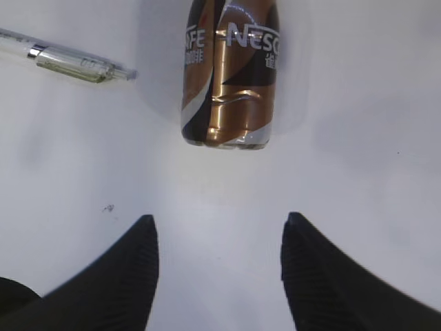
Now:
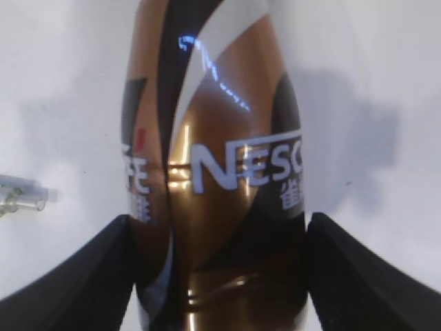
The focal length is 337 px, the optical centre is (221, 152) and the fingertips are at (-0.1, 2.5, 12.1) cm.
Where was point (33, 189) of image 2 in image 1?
[121, 67]
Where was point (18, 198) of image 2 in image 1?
[114, 70]
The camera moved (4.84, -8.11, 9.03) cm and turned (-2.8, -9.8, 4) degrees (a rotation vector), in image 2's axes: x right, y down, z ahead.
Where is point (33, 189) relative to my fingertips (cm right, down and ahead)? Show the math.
Match in image 1: (121, 67)
Lens distortion: small
Without the rotation = (121, 67) rotated by (2.8, 9.8, -4) degrees = (174, 58)
Parallax in x = 174 - 33 = 141 px
Pixels from centre = 174 - 221 = -47 px
Depth = (focal length × move right - pixels from centre × move ahead) / parallax = (337 × 4.84 - (-47) × 9.03) / 141 = (1631.08 - (-424.41)) / 141 = 2055.49 / 141 = 14.6 cm
Right of the camera = (x - centre x) × depth / focal length = (33 - 221) × 14.6 / 337 = -8.1 cm
Down from the camera = (y - centre y) × depth / focal length = (189 - 152) × 14.6 / 337 = 1.6 cm
Offset = (right, down, depth) - fingertips = (-8.1, 1.6, 14.6) - (-0.1, 2.5, 12.1) = (-8.0, -0.9, 2.5) cm
Would the fingertips close on that exact spot? no
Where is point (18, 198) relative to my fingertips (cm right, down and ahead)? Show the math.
Match in image 1: (114, 70)
Lens distortion: small
Without the rotation = (114, 70) rotated by (2.8, 9.8, -4) degrees = (168, 61)
Parallax in x = 168 - 18 = 150 px
Pixels from centre = 168 - 221 = -53 px
Depth = (focal length × move right - pixels from centre × move ahead) / parallax = (337 × 4.84 - (-53) × 9.03) / 150 = (1631.08 - (-478.59)) / 150 = 2109.67 / 150 = 14.1 cm
Right of the camera = (x - centre x) × depth / focal length = (18 - 221) × 14.1 / 337 = -8.5 cm
Down from the camera = (y - centre y) × depth / focal length = (198 - 152) × 14.1 / 337 = 1.9 cm
Offset = (right, down, depth) - fingertips = (-8.5, 1.9, 14.1) - (-0.1, 2.5, 12.1) = (-8.4, -0.6, 2.0) cm
Would the fingertips close on that exact spot? no
